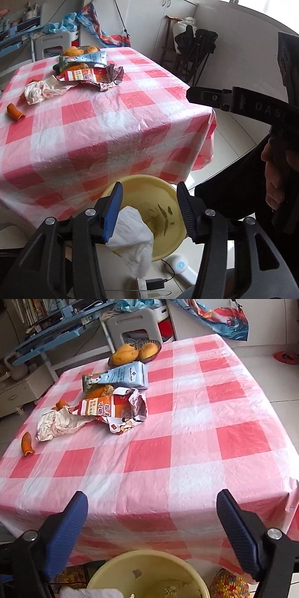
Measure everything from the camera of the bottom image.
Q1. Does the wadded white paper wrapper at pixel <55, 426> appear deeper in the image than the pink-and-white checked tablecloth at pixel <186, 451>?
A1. yes

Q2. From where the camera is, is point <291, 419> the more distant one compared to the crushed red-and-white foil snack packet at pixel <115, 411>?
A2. yes

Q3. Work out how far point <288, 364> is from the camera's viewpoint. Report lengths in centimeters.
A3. approximately 103.6 cm

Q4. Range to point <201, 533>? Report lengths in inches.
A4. approximately 9.0 in

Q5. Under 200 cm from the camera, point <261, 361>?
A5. yes

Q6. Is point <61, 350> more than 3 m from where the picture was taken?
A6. no

